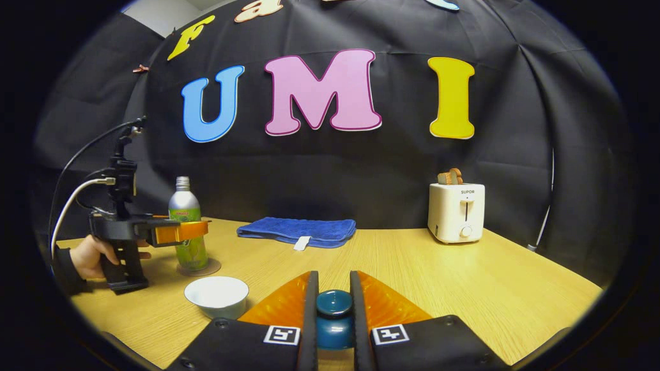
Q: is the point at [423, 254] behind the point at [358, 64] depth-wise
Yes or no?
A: no
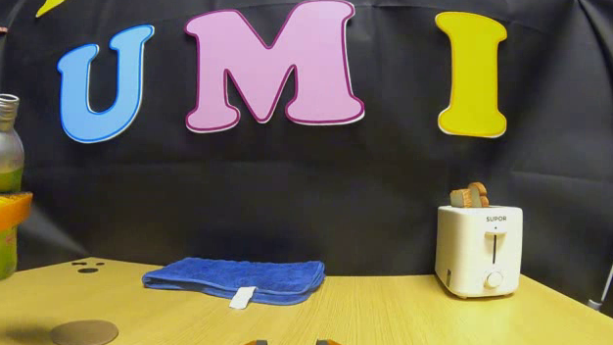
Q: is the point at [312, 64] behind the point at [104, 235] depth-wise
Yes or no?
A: no
